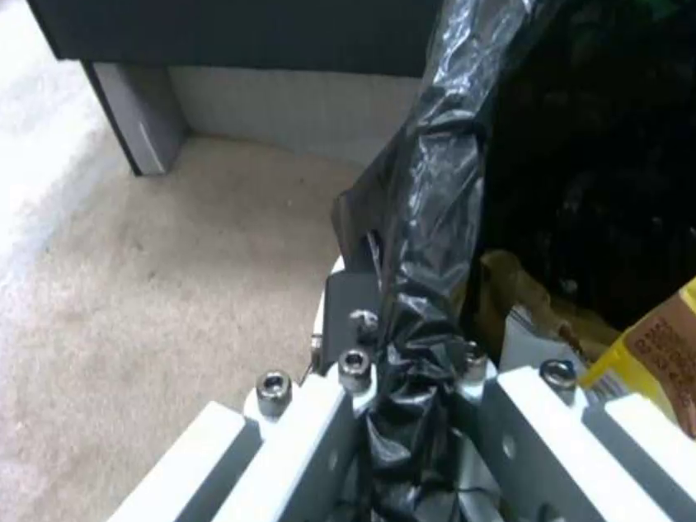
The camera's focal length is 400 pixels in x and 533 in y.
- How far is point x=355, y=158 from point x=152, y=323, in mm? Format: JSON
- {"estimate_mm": 357}
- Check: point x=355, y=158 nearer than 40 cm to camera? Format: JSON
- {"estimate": false}
